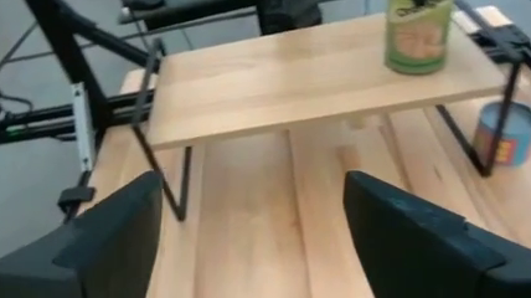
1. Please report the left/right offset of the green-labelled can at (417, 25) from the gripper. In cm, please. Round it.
right 19 cm
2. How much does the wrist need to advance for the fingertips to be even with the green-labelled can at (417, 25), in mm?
approx. 322 mm
